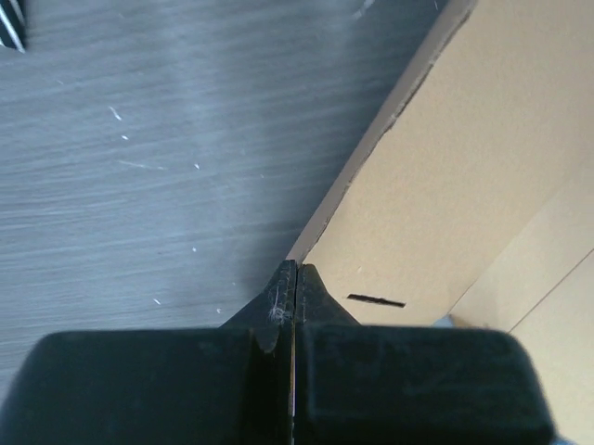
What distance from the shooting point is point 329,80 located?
0.802 ft

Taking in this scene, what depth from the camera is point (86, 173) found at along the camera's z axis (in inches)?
11.04

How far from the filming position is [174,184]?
282 millimetres

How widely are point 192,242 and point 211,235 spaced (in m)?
0.018

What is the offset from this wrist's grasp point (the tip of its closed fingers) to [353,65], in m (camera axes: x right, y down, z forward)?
(0.039, -0.122, 0.090)

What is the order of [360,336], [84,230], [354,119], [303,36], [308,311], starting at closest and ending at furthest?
[360,336] → [308,311] → [303,36] → [354,119] → [84,230]

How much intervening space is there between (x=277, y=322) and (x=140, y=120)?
0.229 meters

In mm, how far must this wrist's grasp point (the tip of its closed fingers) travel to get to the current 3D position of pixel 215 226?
161

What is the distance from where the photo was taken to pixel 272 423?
7.0 centimetres

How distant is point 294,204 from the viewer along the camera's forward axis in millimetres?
285

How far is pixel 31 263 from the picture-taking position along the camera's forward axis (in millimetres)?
320

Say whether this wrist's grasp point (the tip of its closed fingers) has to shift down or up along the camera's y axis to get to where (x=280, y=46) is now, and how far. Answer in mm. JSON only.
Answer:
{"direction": "up", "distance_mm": 133}

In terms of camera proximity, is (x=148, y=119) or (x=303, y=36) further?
(x=148, y=119)

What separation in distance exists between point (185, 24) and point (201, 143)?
0.077 m

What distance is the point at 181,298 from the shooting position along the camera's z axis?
33.0cm

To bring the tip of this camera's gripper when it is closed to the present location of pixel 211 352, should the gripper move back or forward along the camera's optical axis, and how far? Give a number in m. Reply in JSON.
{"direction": "back", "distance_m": 0.116}

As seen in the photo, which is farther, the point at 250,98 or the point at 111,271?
the point at 111,271

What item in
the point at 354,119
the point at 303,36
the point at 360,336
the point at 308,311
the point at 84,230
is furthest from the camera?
the point at 84,230

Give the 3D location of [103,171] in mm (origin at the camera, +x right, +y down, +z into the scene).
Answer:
(-150, -40, 279)

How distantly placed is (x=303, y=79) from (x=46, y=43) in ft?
0.570

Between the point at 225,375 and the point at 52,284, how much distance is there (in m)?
0.368

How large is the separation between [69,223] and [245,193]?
0.153 meters

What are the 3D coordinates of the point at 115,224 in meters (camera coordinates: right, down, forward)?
(-0.150, 0.001, 0.299)

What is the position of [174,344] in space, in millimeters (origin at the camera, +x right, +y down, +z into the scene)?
(-12, 11, 34)

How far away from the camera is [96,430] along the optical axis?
0.030 m

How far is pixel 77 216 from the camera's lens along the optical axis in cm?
29.7
